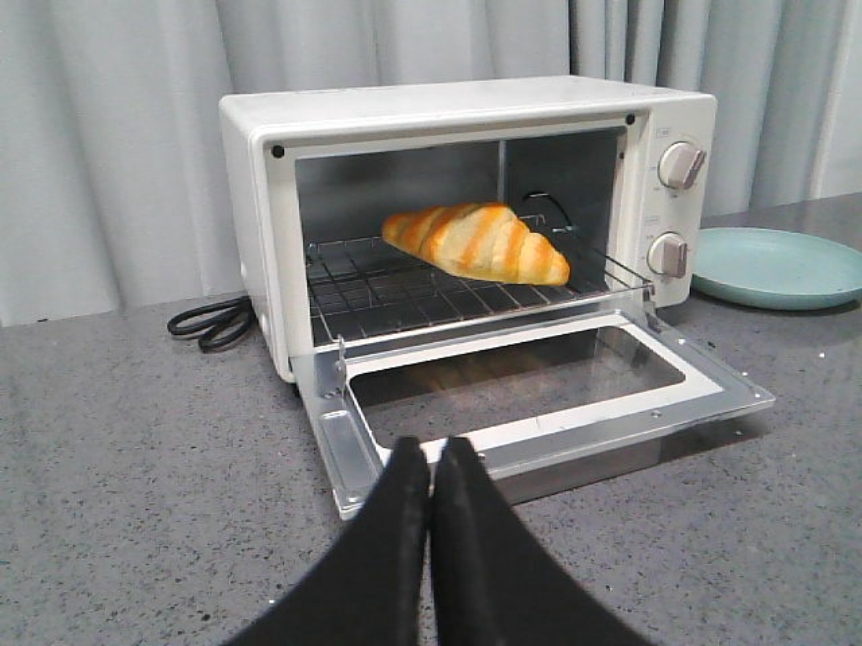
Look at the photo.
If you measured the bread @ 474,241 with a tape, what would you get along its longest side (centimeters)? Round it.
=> 14 centimeters.
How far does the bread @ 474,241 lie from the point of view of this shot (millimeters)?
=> 485 millimeters.
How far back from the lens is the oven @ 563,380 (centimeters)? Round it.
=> 52 centimeters.
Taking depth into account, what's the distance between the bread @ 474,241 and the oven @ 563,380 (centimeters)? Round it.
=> 13 centimeters.
